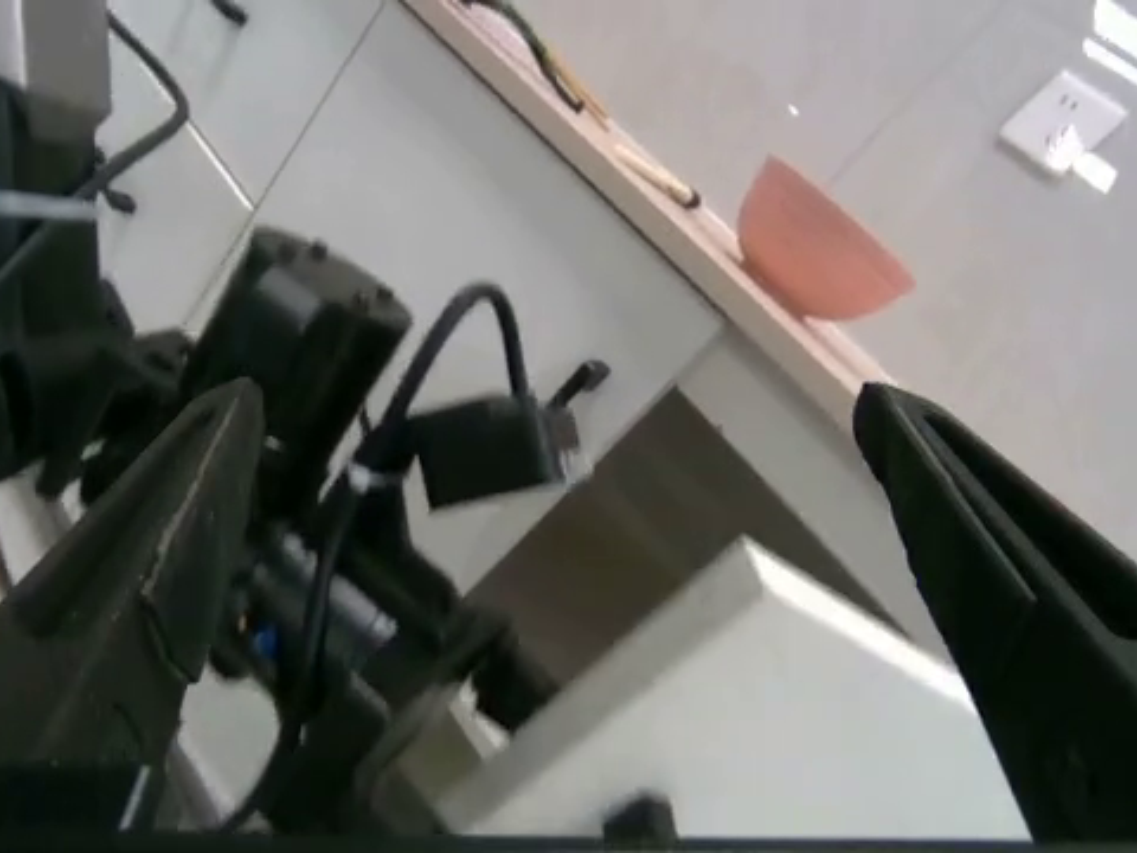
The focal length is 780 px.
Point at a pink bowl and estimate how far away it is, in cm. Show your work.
Pixel: (818, 261)
Endpoints: (744, 197), (873, 310)
Size in the image = √((873 − 744)² + (310 − 197)²) = 171 px
True size ≈ 12.2 cm
Distance = focal length × true size ÷ size in the image = 780 × 12.2 ÷ 171 = 55.6 cm
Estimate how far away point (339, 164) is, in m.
0.646
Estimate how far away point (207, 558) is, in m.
0.100
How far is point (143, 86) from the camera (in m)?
0.811
